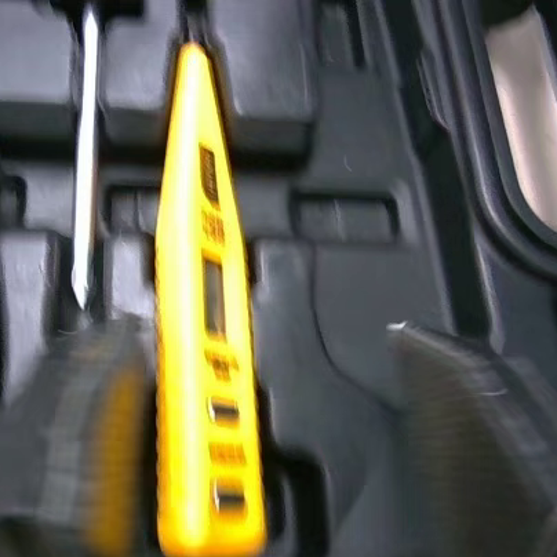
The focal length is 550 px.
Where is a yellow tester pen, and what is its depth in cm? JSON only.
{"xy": [211, 509], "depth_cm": 9.4}
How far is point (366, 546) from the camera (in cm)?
10.5
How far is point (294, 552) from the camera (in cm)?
10.4
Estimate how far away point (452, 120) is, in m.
0.135
